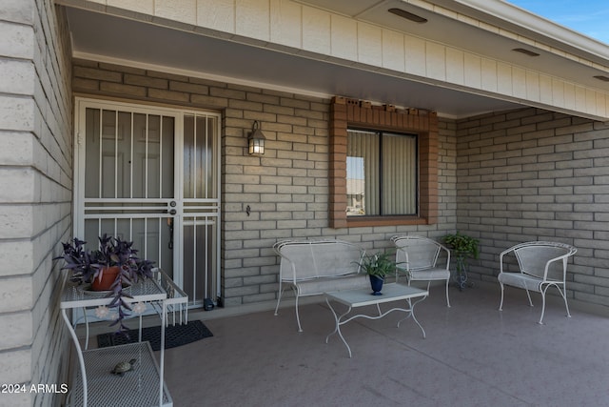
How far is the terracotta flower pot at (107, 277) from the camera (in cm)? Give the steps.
Edges: (112, 266), (98, 291)
Real span ≈ 13.9 cm
Apparent span = √((112 - 98)² + (291 - 266)²) = 29 px
Focal length ≈ 380 px
Depth = focal length · real span / apparent span = 380 · 13.9 / 29 = 182.1 cm
